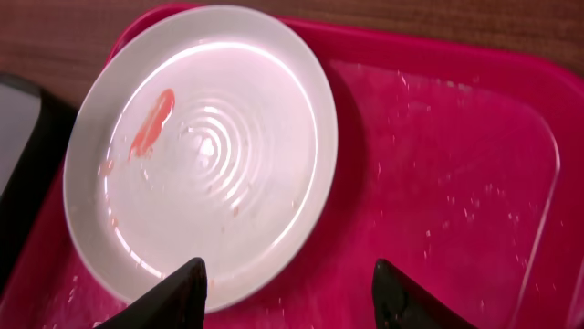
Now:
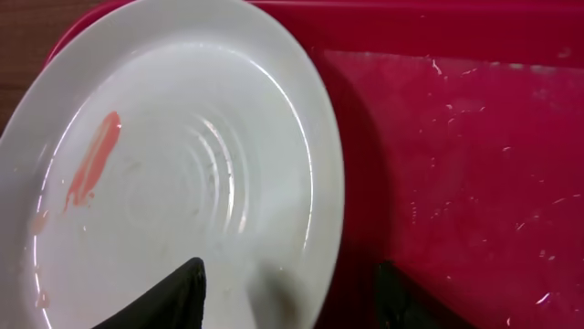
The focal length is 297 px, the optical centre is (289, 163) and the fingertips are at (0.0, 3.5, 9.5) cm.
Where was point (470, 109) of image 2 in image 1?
[421, 108]
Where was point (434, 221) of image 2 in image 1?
[390, 176]
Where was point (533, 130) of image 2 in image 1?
[455, 124]
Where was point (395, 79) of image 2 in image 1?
[376, 84]
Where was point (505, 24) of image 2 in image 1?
[443, 58]
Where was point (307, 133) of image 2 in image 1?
[316, 119]
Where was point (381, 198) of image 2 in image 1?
[359, 162]
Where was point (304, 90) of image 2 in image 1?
[315, 88]
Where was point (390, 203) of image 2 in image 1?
[364, 164]
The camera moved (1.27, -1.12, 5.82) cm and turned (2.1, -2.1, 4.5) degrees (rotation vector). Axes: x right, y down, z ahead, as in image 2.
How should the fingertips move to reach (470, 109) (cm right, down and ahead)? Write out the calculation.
In image 1: (421, 108)
Lens distortion: small
Corrected for the turn = (421, 108) rotated by (-2.1, 2.1, -4.5) degrees = (429, 108)
Shift in x = 429 - 470 = -41 px
Pixels from centre = 429 - 289 = 140 px
Depth = (focal length * move right - pixels from centre * move ahead) / shift = (297 * 1.27 - 140 * 5.82) / (-41) = (377.19 - 814.8) / (-41) = -437.61 / (-41) = 10.7 cm
Right of the camera = (x - centre x) * depth / focal length = (470 - 289) * 10.7 / 297 = 6.5 cm
Down from the camera = (y - centre y) * depth / focal length = (109 - 163) * 10.7 / 297 = -1.9 cm
Offset = (right, down, depth) - fingertips = (6.5, -1.9, 10.7) - (0.0, 3.5, 9.5) = (6.5, -5.4, 1.2) cm
Between the fingers? no
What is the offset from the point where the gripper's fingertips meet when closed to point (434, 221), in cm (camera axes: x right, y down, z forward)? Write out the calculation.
In image 1: (390, 176)
Lens distortion: small
Corrected for the turn = (390, 176) rotated by (-2.1, 2.1, -4.5) degrees = (404, 179)
Shift in y = 179 - 221 = -42 px
Pixels from centre = 179 - 163 = 16 px
Depth = (focal length * move down - pixels from centre * move ahead) / shift = (297 * (-1.12) - 16 * 5.82) / (-42) = (-332.64 - 93.12) / (-42) = -425.76 / (-42) = 10.1 cm
Right of the camera = (x - centre x) * depth / focal length = (434 - 289) * 10.1 / 297 = 4.9 cm
Down from the camera = (y - centre y) * depth / focal length = (221 - 163) * 10.1 / 297 = 2.0 cm
Offset = (right, down, depth) - fingertips = (4.9, 2.0, 10.1) - (0.0, 3.5, 9.5) = (4.9, -1.5, 0.6) cm
Between the fingers? maybe
